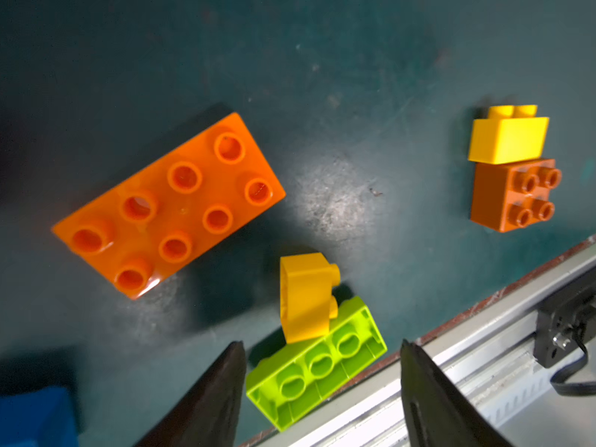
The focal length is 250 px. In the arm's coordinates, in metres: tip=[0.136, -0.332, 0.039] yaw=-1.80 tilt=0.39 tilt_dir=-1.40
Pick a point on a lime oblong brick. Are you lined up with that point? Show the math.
Lime oblong brick: pixel (316, 364)
Going straight down, the gripper lands at: (315, 336)
Gap right in the image ≈ 0.002 m
Gap up in the image ≈ -0.019 m
Image right, in the arm's axes = (cos(yaw), sin(yaw)) = (cos(-1.80), sin(-1.80)) = (-0.227, -0.974)
Image up, in the arm's axes = (-sin(yaw), cos(yaw)) = (0.974, -0.227)
Move = gap right · image right + gap up · image up = 0.002 · (-0.227, -0.974) + (-0.019) · (0.974, -0.227) = (-0.019, 0.002) m
Target = tip + move = (0.136, -0.332) + (-0.019, 0.002) = (0.117, -0.330) m
Distance to move = √((-0.019)² + 0.002²) = 0.019 m
Lined up (within 0.02 m)? 0.019 < 0.02, so yes
